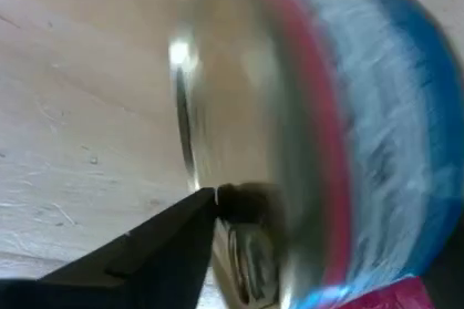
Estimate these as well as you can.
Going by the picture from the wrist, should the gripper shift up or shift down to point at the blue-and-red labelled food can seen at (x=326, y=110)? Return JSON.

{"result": "up"}

